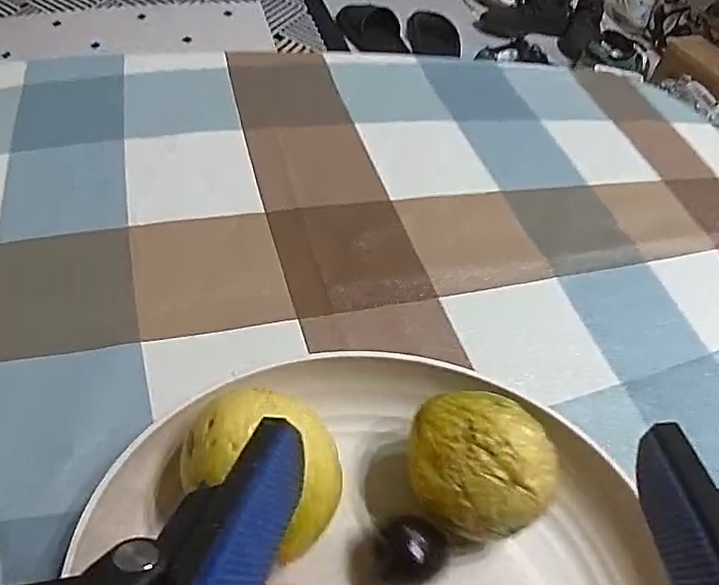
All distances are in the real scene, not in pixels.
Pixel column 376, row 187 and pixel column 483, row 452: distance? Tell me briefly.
0.174 meters or so.

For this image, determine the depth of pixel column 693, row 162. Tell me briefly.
Estimated at 0.404 meters.

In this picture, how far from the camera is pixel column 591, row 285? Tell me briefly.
About 0.301 meters.

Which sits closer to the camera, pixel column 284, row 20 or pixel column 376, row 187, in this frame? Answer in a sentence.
Pixel column 376, row 187 is nearer the lens.

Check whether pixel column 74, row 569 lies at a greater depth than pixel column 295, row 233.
No

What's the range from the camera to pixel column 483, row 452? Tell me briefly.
Approximately 0.180 meters.

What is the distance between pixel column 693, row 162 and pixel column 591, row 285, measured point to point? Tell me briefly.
0.185 meters or so.

